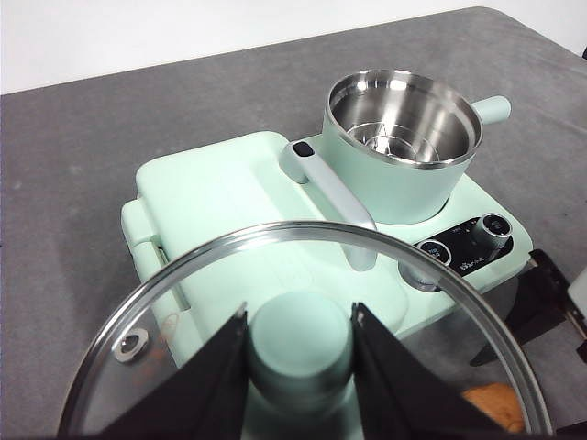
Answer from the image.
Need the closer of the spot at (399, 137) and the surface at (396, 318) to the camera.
the surface at (396, 318)

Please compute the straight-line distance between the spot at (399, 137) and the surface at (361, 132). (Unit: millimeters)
45 millimetres

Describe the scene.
A mint green cooking appliance with control knobs sits on a dark grey surface, with a metal-lined pot on its right side. In the foreground, dark fingers hold a clear glass lid by its mint green knob. Part of an orange-brown object shows near the bottom right.

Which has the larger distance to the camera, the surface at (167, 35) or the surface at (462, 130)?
the surface at (167, 35)

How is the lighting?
Bright and fairly even.

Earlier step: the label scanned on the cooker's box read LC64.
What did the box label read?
The box label read LC64.

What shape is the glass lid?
The glass lid is round.

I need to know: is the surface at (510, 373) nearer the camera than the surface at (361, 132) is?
yes

